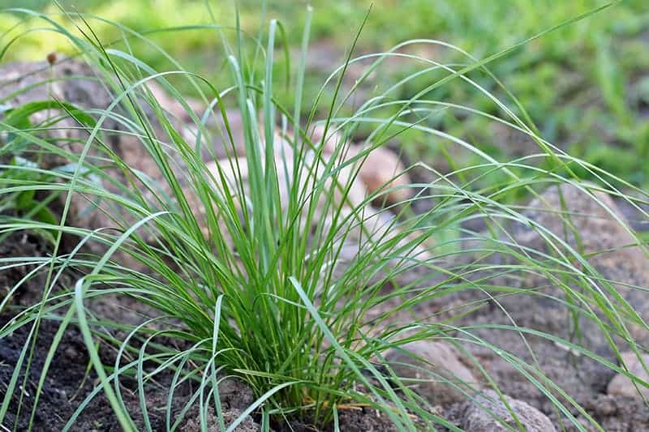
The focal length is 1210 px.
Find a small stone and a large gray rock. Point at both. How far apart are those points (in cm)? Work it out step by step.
Small stone: pixel (433, 370), depth ≈ 86.6 cm
Large gray rock: pixel (501, 414), depth ≈ 80.6 cm
Gap across the image ≈ 4.5 cm
Depth gap = 86.6 − 80.6 = 6.0 cm
Total distance = √(gap across the image² + depth gap²) = √(4.5² + 6.0²) = 7.5 cm
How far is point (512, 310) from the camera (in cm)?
102.8
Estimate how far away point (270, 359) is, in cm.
78.3
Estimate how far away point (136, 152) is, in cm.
110.9
